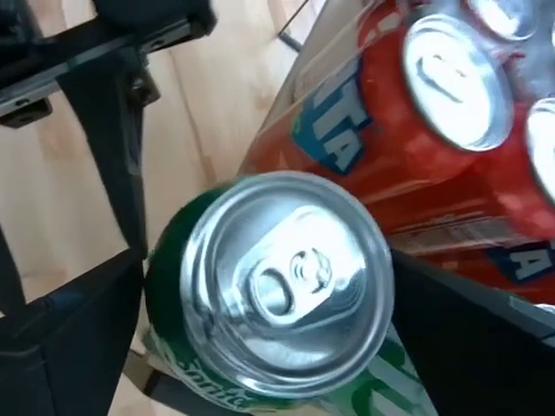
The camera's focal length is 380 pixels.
If a sensor reports each object's distance from the lens in meters, which reading would be higher, the red cans @ 435,139 or the green can @ 266,296?
[1] the red cans
[2] the green can
Answer: 1
To bring the camera into contact with one of the red cans @ 435,139 or the green can @ 266,296, which needs less travel?
[1] the green can
[2] the red cans
Answer: 1
In a mirror-image copy of the picture, is the red cans @ 435,139 farther right than the green can @ 266,296?
[1] yes
[2] no
Answer: 2
If a spotlight sweeping sideways lit the green can @ 266,296 first and then the red cans @ 435,139, which way was it moving, right or left?
[1] right
[2] left
Answer: 1
If the picture loses rows of pixels from its top, does the green can @ 266,296 outlast the red cans @ 435,139?
[1] yes
[2] no
Answer: 1
